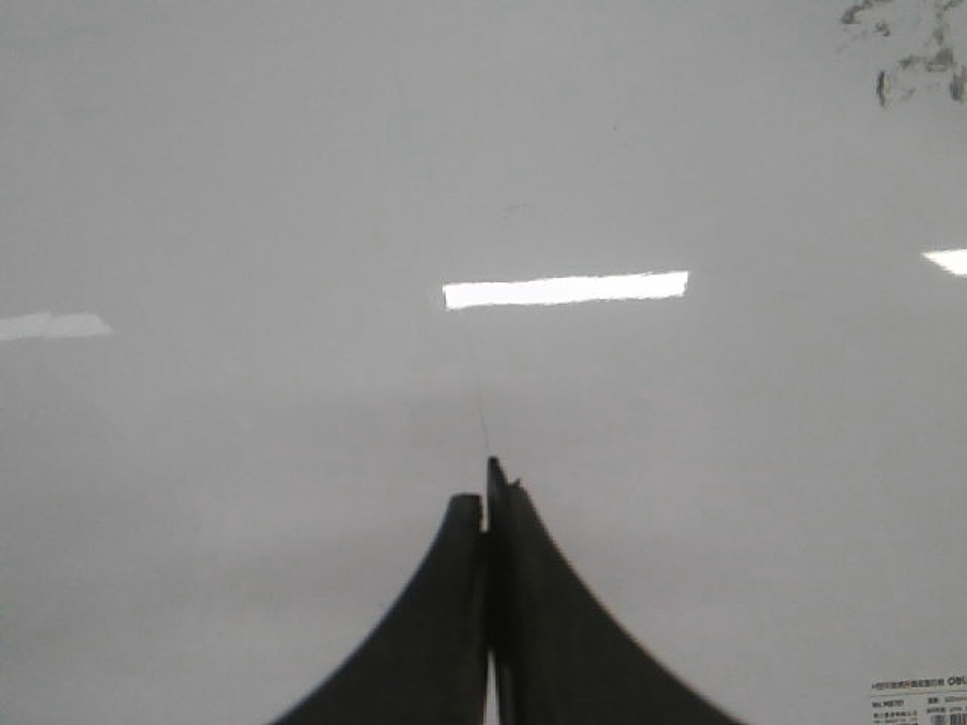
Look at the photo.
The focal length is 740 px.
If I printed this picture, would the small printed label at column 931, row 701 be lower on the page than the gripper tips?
Yes.
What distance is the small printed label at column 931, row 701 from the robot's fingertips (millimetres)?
Approximately 283 mm.
